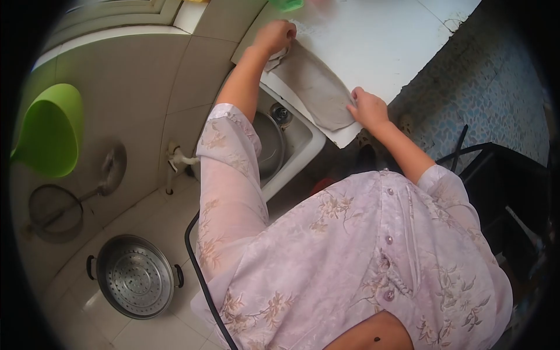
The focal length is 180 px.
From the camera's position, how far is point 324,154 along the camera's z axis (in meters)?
1.303

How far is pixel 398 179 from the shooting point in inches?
9.50

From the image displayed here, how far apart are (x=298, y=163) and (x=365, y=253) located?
0.437m

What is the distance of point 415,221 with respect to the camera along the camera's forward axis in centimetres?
17.2

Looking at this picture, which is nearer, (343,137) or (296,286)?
(296,286)

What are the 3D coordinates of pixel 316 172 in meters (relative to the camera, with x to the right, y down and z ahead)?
(0.262, -0.076, 1.417)

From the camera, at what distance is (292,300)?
138 millimetres

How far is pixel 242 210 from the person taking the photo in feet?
0.698

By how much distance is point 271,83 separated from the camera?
454 mm

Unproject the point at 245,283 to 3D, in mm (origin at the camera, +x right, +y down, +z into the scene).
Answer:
(-36, 96, 150)

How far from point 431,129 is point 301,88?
100.3 centimetres

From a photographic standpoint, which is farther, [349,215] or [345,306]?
[349,215]

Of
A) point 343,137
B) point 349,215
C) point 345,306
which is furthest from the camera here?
point 343,137

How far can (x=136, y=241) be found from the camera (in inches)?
18.26

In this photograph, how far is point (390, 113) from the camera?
87.5 centimetres

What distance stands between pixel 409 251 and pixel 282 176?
501mm

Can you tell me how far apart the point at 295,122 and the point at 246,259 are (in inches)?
24.74

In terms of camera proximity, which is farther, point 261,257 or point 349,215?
point 349,215

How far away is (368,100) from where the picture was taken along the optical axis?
32.8 centimetres

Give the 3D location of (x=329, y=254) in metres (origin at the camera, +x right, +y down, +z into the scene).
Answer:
(0.052, 0.082, 0.190)

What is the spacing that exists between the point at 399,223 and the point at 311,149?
1.250ft

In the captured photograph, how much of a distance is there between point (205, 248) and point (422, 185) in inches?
13.67

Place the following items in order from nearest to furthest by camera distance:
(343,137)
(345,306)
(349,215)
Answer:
(345,306), (349,215), (343,137)
